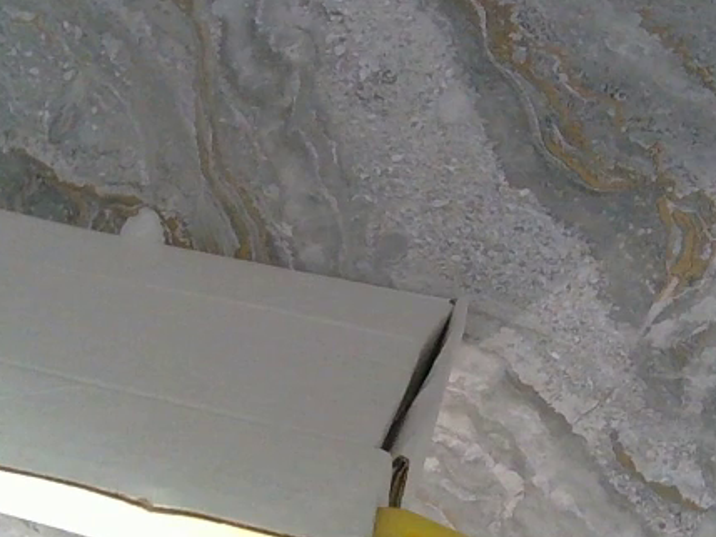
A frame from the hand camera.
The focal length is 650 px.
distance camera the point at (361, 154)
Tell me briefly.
About 242 mm.
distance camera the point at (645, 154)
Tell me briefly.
About 224 mm.
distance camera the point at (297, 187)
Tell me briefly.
About 246 mm.
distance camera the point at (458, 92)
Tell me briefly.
About 237 mm.
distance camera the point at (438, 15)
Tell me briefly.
About 239 mm.
